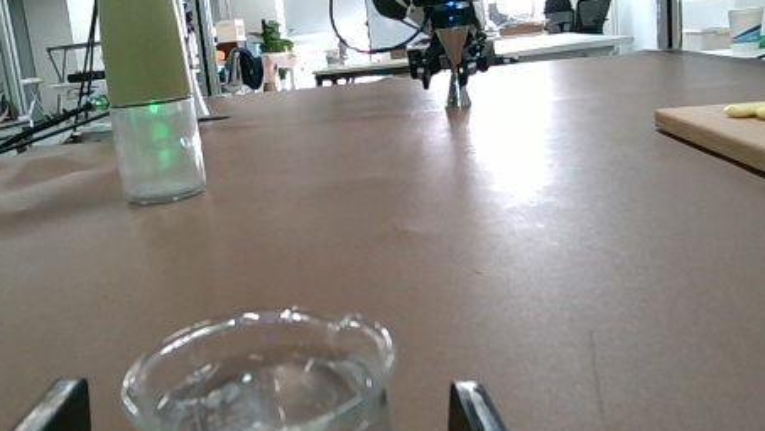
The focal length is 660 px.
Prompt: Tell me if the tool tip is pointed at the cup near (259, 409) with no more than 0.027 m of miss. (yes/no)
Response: Yes

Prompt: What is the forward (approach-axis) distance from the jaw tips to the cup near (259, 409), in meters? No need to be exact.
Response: 0.02

